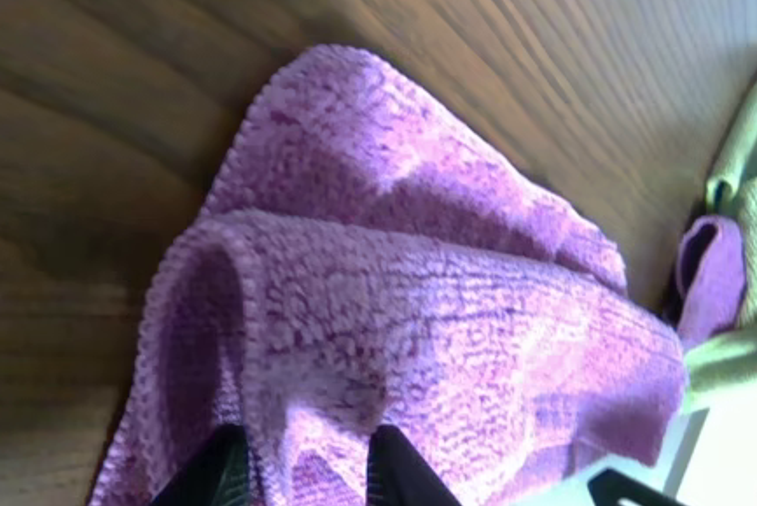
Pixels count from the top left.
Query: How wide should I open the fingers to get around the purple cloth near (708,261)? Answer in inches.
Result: 2.0
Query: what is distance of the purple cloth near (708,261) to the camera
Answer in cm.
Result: 39.2
